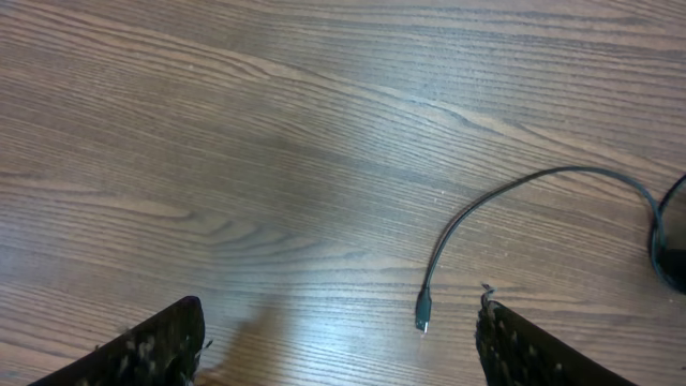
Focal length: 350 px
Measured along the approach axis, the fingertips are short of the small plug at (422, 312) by 21 cm.
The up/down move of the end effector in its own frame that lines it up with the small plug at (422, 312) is 21 cm down.
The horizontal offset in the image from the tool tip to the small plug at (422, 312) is 9 cm right.
